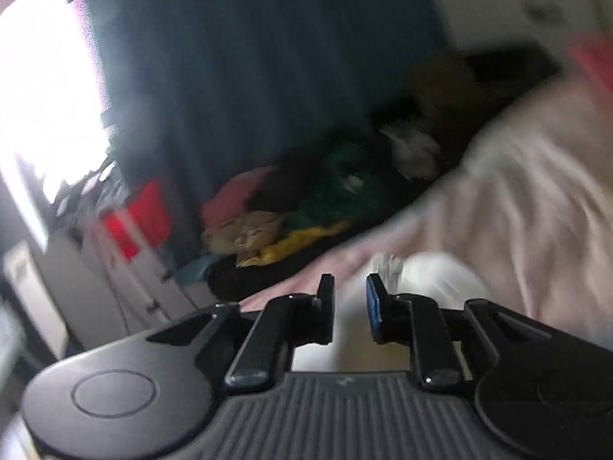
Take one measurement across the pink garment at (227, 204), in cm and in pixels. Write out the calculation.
Physical span ≈ 37.0 cm
Endpoints: (204, 227), (266, 167)
Apparent span = √((266 − 204)² + (227 − 167)²) = 86 px
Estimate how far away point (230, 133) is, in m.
1.361
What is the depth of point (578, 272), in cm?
30.3
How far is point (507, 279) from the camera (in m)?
0.351
